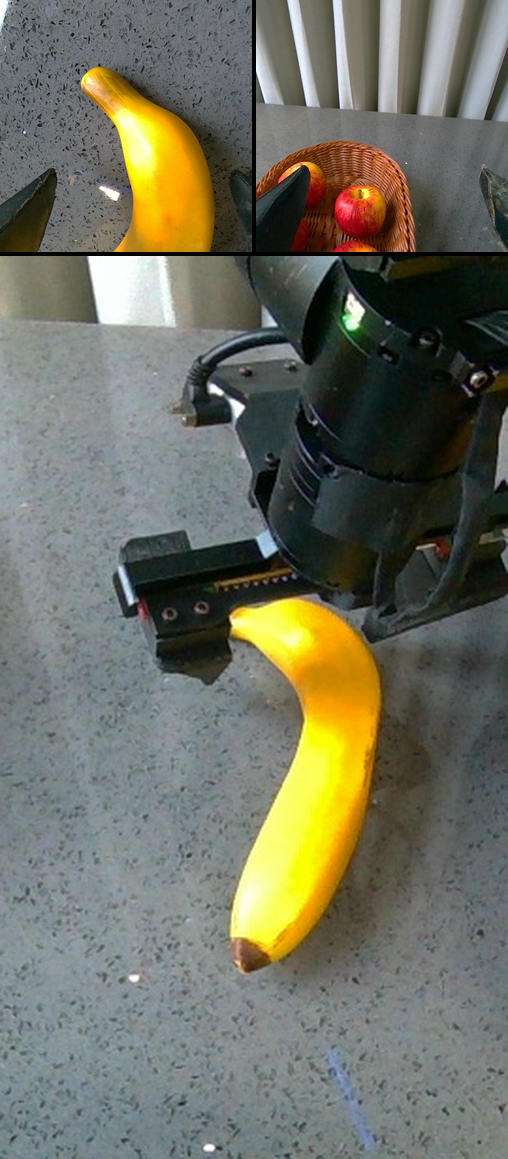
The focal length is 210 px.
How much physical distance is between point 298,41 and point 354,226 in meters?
0.51

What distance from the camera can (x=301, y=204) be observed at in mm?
89

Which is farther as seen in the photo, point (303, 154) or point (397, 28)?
point (397, 28)

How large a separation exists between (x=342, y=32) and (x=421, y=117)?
336 mm

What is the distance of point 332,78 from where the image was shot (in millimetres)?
670

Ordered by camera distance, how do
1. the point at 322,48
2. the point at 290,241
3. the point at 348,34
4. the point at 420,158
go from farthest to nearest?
the point at 322,48 > the point at 348,34 > the point at 420,158 > the point at 290,241

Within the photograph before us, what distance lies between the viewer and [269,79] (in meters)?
0.65

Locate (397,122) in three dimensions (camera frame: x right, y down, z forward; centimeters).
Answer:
(4.6, -1.0, 63.0)

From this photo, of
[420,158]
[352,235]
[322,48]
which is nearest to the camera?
[352,235]

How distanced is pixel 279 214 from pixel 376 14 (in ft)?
1.93

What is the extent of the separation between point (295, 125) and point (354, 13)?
345 millimetres

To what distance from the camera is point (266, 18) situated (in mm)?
565

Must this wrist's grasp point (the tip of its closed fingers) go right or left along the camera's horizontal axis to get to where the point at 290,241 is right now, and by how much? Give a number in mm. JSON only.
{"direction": "left", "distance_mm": 42}

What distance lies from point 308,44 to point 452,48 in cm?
38.7

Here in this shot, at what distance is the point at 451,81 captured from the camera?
617 millimetres

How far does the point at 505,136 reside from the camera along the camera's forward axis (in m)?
0.58

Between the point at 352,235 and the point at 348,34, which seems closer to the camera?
the point at 352,235

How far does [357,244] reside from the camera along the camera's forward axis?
235 mm

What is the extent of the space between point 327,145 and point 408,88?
343mm

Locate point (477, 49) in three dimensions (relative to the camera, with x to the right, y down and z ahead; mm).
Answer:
(257, -207, 576)

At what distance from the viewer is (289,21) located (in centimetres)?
59.0

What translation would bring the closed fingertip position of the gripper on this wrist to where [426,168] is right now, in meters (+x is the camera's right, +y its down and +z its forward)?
(0.091, 0.070, 0.359)

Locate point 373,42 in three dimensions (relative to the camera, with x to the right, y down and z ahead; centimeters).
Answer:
(-2.5, -23.7, 59.5)

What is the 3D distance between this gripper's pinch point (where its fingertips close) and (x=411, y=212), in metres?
0.20

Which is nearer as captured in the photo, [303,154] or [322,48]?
[303,154]

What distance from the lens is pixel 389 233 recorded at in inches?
11.51

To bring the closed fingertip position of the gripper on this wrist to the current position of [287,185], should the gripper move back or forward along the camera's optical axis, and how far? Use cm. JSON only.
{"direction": "back", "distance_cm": 2.2}
